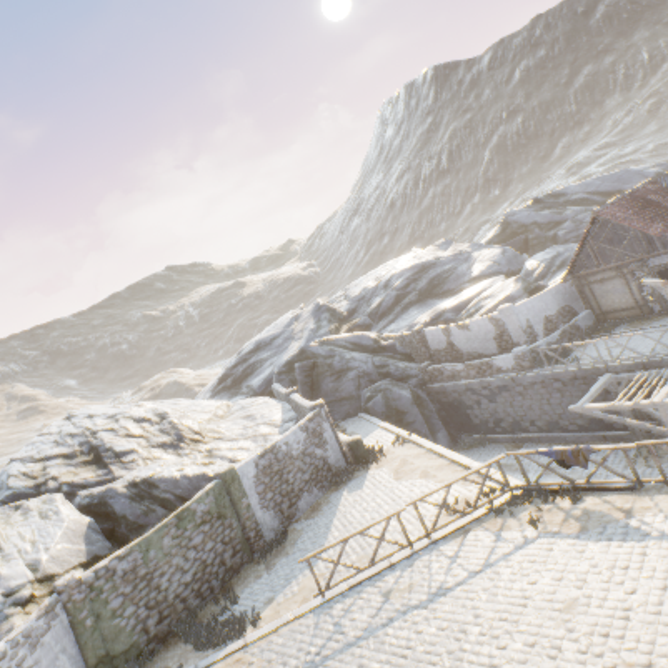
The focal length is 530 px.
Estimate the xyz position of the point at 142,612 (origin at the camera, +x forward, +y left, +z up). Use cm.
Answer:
(1690, 598, -837)

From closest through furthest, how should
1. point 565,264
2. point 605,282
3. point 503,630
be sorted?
point 503,630 < point 605,282 < point 565,264

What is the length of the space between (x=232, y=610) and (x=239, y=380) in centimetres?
2620

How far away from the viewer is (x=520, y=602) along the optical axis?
13524 mm

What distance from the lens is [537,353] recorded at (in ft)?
94.8

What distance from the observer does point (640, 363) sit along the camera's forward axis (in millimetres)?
24477

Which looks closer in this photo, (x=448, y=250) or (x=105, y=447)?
(x=105, y=447)

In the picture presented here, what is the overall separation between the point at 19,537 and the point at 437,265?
36087mm

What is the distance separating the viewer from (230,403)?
37377mm

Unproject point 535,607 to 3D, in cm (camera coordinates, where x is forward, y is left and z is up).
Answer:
(1322, -414, -572)

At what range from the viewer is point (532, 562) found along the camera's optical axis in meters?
14.7

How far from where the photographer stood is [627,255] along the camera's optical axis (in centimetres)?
2868

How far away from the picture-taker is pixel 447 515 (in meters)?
18.2

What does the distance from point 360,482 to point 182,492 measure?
23.8 ft

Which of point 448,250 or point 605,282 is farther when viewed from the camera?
point 448,250

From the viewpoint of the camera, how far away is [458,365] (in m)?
31.5

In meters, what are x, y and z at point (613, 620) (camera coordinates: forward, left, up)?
(12.16, -5.22, -5.38)

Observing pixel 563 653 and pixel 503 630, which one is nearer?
pixel 563 653

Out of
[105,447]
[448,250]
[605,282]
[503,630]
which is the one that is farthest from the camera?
[448,250]

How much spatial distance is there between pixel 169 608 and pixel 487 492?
10.6 meters

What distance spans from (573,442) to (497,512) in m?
12.0

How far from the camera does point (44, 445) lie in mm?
27016

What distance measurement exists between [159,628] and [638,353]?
2091 centimetres
